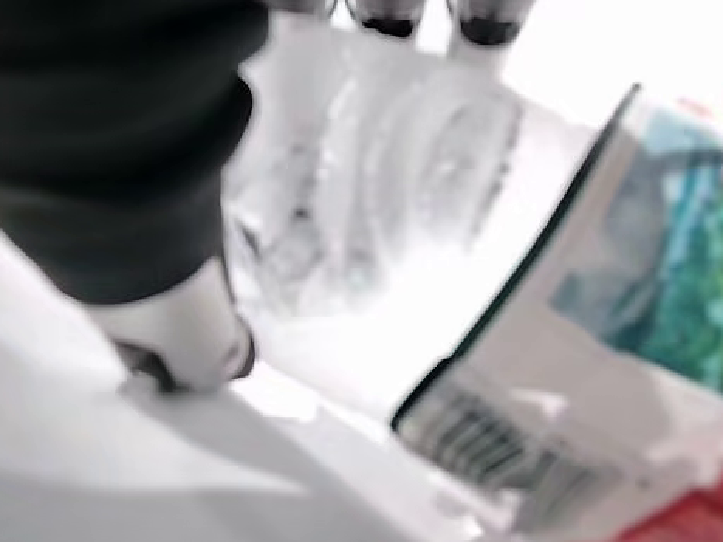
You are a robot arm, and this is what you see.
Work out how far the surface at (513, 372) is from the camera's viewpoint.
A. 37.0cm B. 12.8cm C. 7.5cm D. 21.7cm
C

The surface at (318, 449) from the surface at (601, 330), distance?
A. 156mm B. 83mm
B

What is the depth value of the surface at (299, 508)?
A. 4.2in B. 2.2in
A

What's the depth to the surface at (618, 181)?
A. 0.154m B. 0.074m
B

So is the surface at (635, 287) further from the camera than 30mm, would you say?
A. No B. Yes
B

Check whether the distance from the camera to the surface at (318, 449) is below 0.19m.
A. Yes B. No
A

